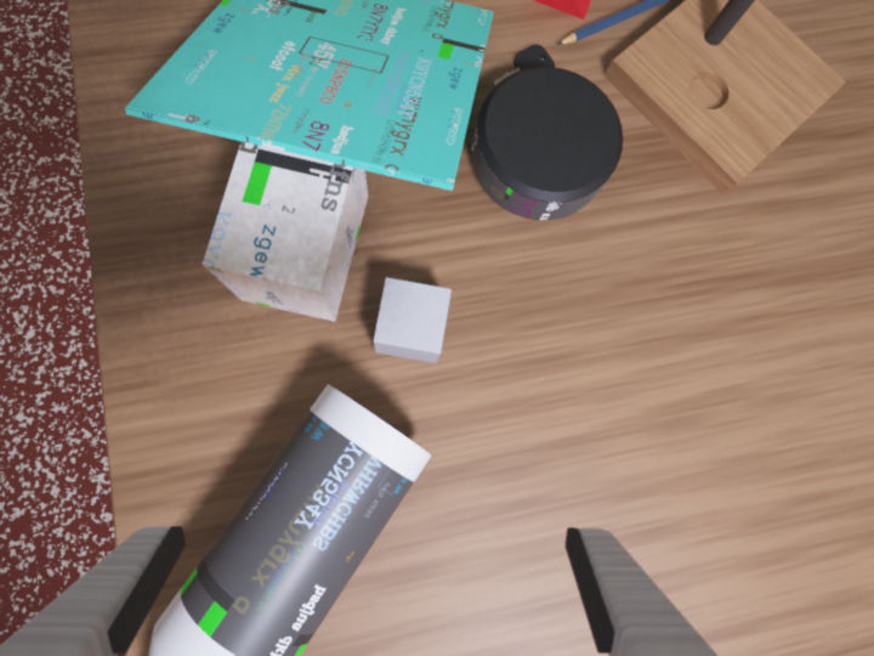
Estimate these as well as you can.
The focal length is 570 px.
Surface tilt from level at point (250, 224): 0 degrees
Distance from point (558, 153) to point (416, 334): 0.131 m
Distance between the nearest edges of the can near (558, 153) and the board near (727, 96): 0.032 m
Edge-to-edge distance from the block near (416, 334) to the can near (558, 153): 0.069 m
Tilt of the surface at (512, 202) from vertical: 0 degrees
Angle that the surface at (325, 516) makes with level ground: 11 degrees
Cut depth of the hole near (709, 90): 0.007 m
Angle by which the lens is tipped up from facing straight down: 12 degrees
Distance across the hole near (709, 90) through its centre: 0.026 m
